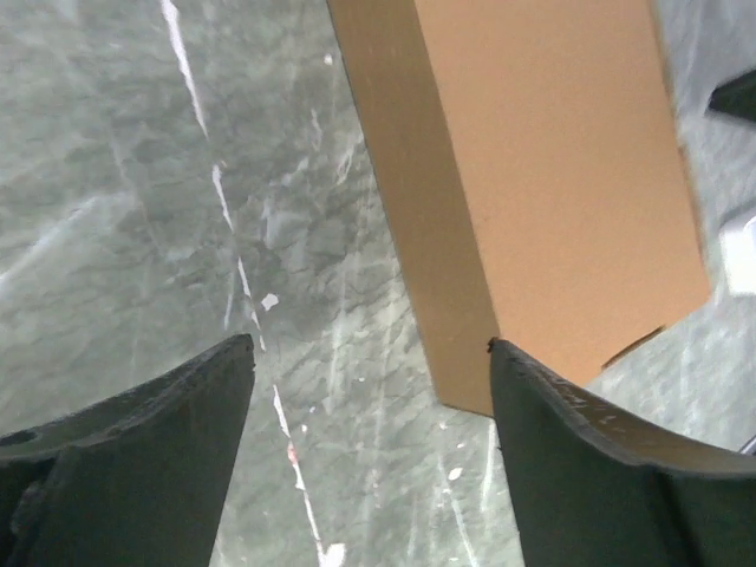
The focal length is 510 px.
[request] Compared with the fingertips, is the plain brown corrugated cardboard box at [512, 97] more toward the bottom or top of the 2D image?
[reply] Top.
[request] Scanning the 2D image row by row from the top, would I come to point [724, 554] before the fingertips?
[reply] No.
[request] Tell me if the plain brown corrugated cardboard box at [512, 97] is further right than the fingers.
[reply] Yes.
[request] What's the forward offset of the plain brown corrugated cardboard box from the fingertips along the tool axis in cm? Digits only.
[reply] 13.1
